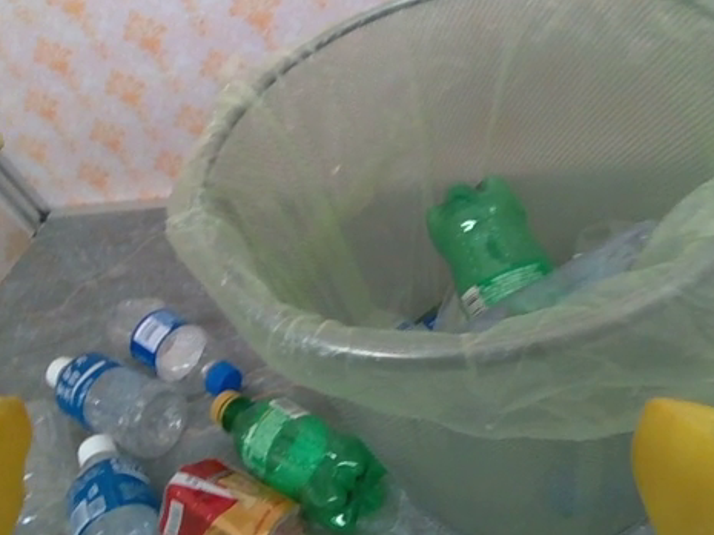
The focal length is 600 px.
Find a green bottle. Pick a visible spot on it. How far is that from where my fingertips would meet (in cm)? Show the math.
Where the fingertips would meet: pixel (334, 427), depth ≈ 9.3 cm
Green bottle: pixel (323, 468), depth ≈ 41.0 cm
Forward = object depth - fingertip depth = 41.0 - 9.3 = 31.7 cm
Right of the fingertips ≈ -0.6 cm
Down from the fingertips ≈ 14.8 cm
Distance = √(forward² + right² + down²) = √(31.7² + (-0.6)² + 14.8²) = 35.0 cm
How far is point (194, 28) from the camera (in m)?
0.66
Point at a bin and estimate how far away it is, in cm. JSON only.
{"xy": [634, 94], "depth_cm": 33.3}
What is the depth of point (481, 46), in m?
0.38
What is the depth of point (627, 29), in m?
0.32
